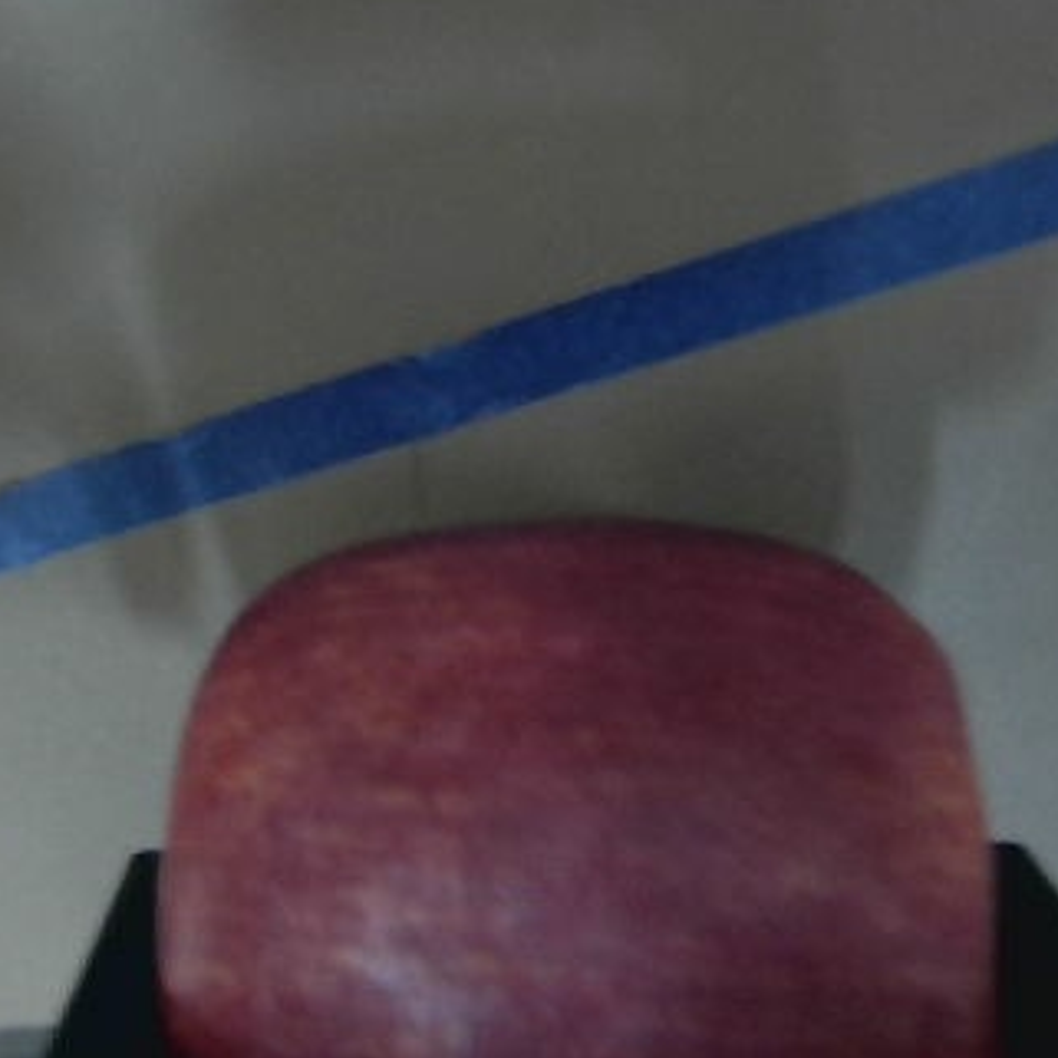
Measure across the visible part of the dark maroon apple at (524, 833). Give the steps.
Real size ~ 7.0 cm
Endpoints: (169, 833), (983, 833)
Size in the image = 983 - 169 = 814 px
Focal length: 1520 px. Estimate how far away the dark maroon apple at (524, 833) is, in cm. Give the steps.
Distance from the camera = focal length * real size / size in the image = 1520 * 7.0 / 814 = 13.1 cm
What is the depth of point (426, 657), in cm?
13.0
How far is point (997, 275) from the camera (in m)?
0.16
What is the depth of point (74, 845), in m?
0.20
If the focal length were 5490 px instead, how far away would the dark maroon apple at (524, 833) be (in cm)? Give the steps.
Distance from the camera = focal length * real size / size in the image = 5490 * 7.0 / 814 = 47.2 cm
